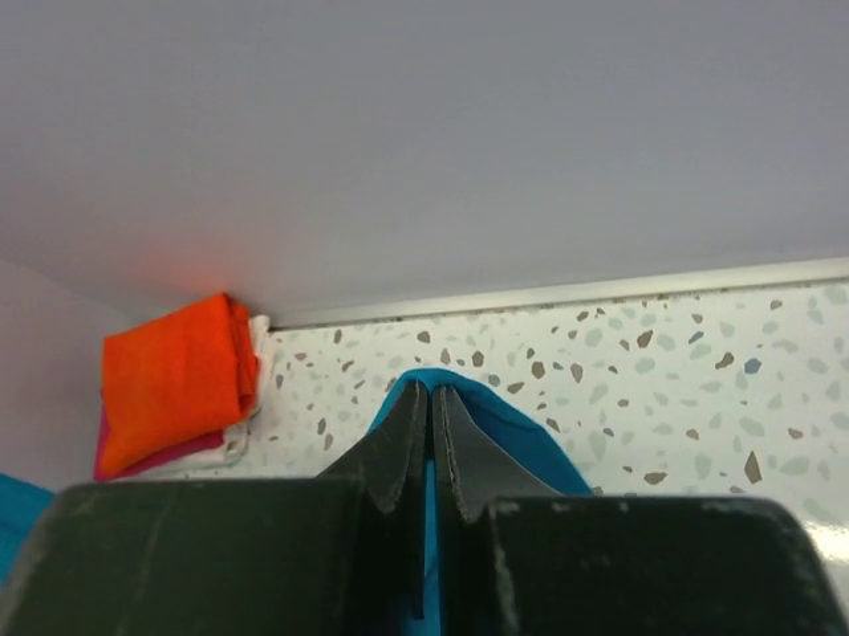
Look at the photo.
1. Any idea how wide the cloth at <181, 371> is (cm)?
21.3 cm
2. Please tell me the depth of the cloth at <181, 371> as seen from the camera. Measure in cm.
67.5 cm
